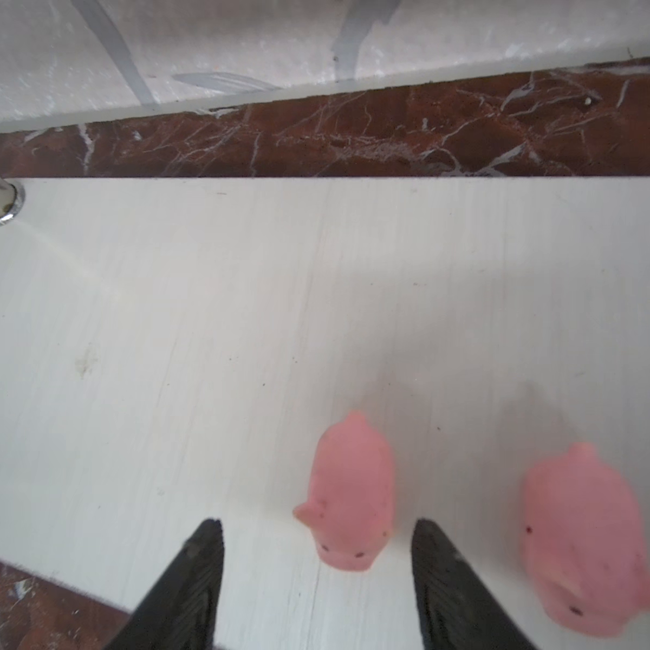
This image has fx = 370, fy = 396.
| the small pink plastic pig at x=346, y=494 left or right of hand | Right. |
| fingertips to the small pink plastic pig at x=346, y=494 along approach axis | 2.4 cm. |
